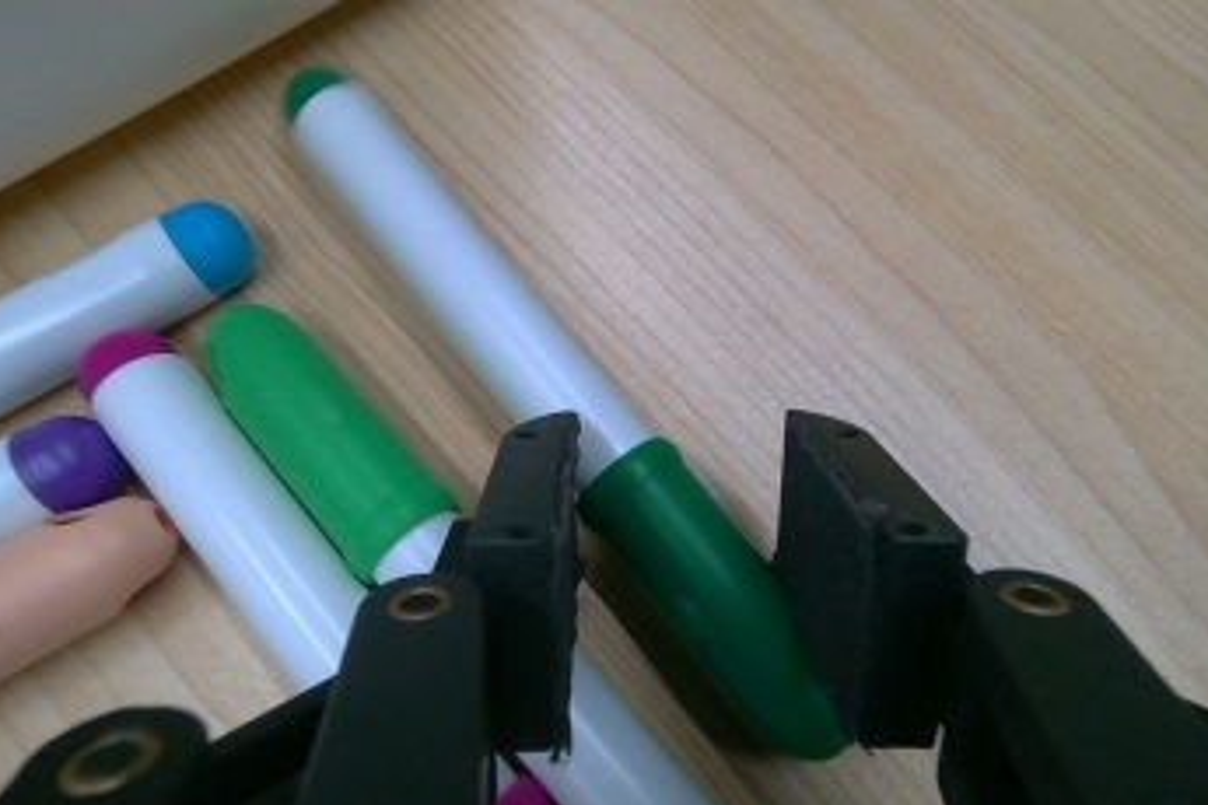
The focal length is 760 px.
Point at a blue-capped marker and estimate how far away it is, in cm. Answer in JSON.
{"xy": [89, 306], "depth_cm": 11.6}
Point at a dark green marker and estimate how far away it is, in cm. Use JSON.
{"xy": [698, 582], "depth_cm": 10.1}
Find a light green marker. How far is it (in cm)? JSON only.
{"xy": [316, 428], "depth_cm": 10.7}
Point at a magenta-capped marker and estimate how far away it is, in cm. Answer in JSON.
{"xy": [194, 460], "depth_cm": 10.6}
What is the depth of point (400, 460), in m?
0.11
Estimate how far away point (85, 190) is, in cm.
13.6
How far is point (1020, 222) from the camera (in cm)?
13.6
